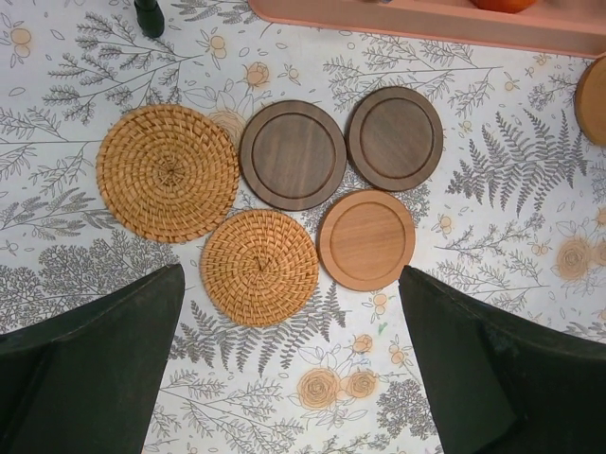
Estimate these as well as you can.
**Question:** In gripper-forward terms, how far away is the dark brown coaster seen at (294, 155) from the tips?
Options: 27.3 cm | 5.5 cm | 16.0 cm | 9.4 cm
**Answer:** 16.0 cm

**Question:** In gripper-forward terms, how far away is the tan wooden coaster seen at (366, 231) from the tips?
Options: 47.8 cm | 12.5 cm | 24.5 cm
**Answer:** 12.5 cm

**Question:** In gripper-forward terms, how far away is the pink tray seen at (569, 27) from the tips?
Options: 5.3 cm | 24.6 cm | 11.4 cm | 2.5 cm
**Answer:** 24.6 cm

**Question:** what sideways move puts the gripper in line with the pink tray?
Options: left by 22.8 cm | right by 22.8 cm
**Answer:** right by 22.8 cm

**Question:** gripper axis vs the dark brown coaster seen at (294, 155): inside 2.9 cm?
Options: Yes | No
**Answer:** No

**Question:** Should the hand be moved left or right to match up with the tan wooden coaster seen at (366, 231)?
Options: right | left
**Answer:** right

